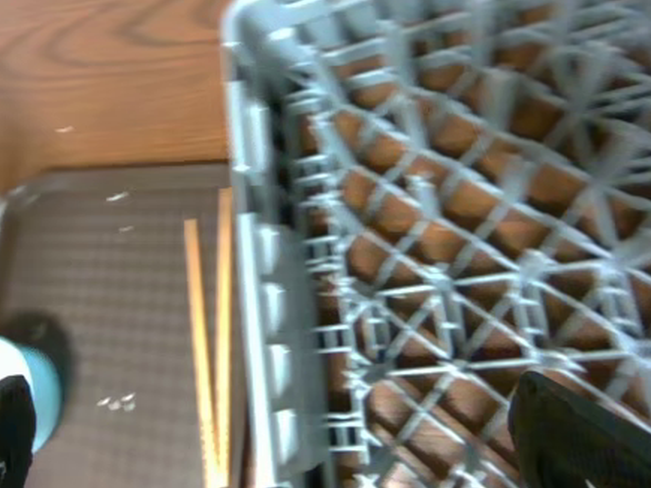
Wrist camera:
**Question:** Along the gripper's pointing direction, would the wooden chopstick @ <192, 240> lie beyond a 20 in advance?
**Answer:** No.

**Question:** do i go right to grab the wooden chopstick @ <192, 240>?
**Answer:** No.

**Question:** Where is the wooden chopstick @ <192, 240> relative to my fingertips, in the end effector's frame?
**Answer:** 2.9 in left, 4.3 in down and 12.4 in forward.

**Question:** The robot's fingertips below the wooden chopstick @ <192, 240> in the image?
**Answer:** Yes.

